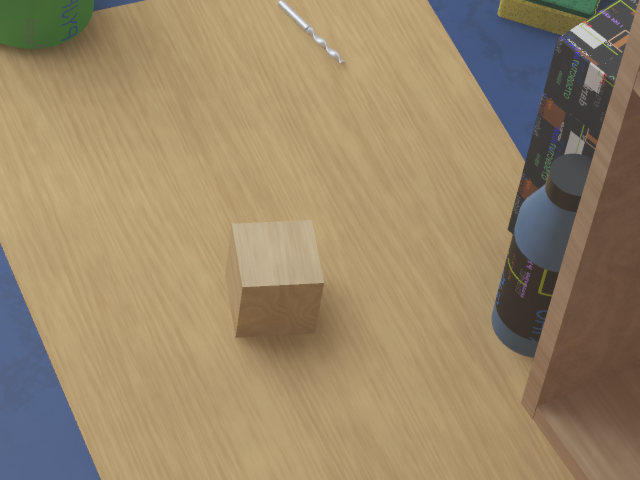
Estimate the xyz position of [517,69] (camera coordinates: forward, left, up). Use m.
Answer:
(1.518, -0.123, 0.106)

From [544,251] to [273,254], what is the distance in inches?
5.90

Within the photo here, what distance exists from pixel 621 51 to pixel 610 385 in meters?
0.187

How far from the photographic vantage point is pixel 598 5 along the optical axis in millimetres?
1564

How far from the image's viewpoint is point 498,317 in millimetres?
1370

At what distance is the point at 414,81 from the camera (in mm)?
1501

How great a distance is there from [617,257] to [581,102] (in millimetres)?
106

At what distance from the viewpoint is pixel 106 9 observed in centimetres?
151.1

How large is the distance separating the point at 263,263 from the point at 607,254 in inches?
7.81

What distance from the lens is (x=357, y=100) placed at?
4.872 ft

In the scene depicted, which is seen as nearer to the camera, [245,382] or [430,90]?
[245,382]

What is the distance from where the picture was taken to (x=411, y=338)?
4.498 feet

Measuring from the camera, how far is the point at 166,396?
4.352 feet

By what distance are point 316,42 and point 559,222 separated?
27.4 centimetres

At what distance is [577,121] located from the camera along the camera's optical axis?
4.366 ft

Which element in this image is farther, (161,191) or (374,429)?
(161,191)

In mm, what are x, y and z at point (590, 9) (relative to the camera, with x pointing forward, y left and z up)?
(1521, -169, 144)

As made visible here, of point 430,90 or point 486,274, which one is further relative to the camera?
point 430,90

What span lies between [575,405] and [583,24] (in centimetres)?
20.8

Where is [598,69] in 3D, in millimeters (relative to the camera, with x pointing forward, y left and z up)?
(1296, -148, 91)

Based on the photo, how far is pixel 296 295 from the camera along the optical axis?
4.384 feet
